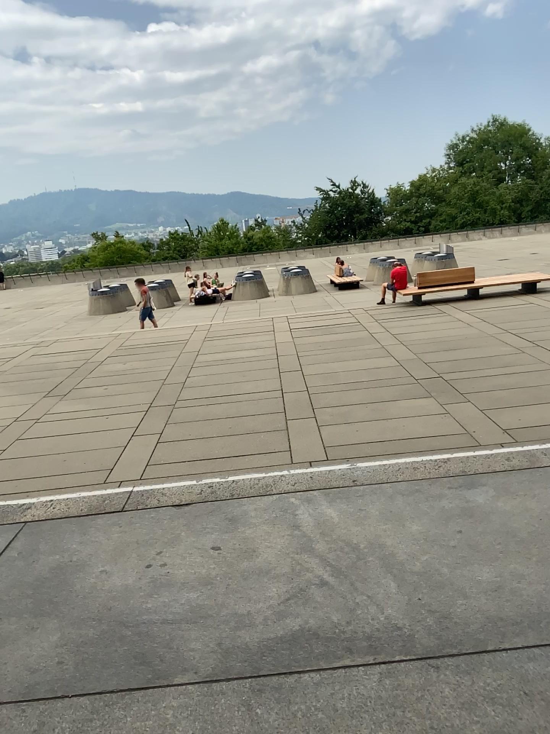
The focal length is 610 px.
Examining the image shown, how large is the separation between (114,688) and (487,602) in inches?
52.7

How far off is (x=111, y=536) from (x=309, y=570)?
107 centimetres

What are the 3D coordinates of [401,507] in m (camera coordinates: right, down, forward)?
(0.62, 0.71, 3.04)

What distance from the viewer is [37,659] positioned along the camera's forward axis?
2.18m

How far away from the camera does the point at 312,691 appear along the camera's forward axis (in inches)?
74.6

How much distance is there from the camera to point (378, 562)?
2574 millimetres

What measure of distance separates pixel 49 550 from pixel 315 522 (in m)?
1.31

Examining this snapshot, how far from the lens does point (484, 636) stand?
6.74ft

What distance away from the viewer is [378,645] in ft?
6.80

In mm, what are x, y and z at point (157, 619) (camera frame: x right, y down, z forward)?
(-456, 977, 2340)

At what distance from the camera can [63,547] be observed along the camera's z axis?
2975mm

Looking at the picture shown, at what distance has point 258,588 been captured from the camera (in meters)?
2.48

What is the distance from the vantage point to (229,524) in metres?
3.06

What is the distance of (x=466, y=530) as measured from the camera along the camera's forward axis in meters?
2.76

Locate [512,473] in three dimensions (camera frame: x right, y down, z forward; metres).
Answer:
(1.31, 0.60, 3.37)
